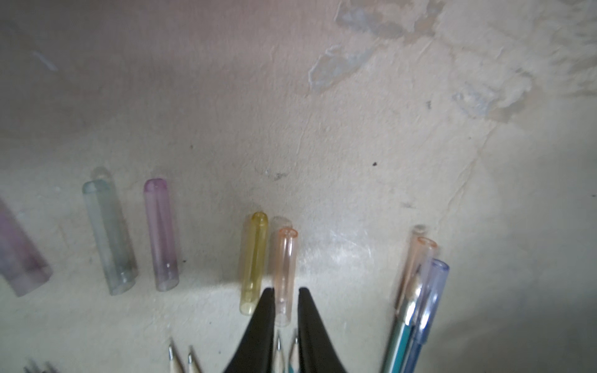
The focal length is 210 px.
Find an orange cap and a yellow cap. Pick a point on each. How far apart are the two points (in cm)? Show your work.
Orange cap: at (284, 274), depth ~ 11.0 cm
Yellow cap: at (253, 262), depth ~ 10.7 cm
Difference in the image plane ~ 1.8 cm
Depth difference = 11.0 - 10.7 = 0.3 cm
Total distance = sqrt(difference in the image plane**2 + depth difference**2) = sqrt(1.8**2 + 0.3**2) = 1.8 cm
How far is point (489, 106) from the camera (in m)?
0.111
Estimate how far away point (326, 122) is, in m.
0.101
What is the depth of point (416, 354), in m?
0.130
